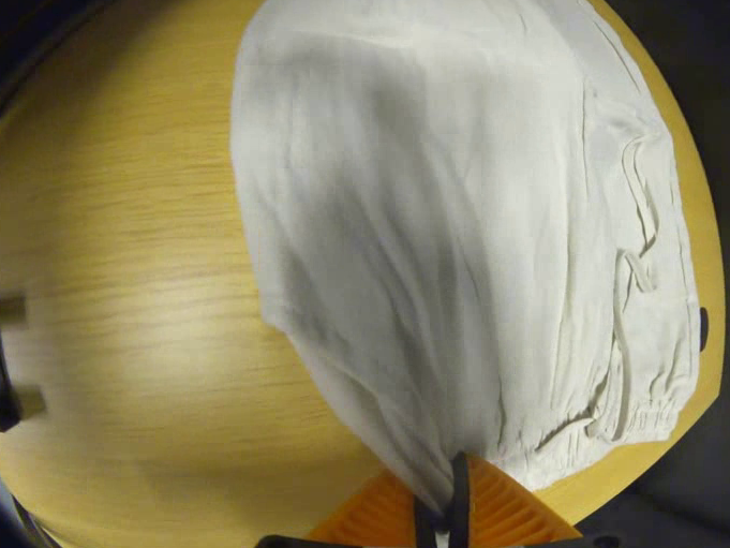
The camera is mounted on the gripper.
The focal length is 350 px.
- distance camera the spot at pixel (571, 245)
Round it. Reply in plain English.
- The camera is 16 cm from the spot at pixel (571, 245).
- distance camera the spot at pixel (345, 194)
Round it. Reply in plain English.
- The camera is 13 cm from the spot at pixel (345, 194).
- distance camera the spot at pixel (227, 493)
Round it. Reply in plain English.
- The camera is 11 cm from the spot at pixel (227, 493).
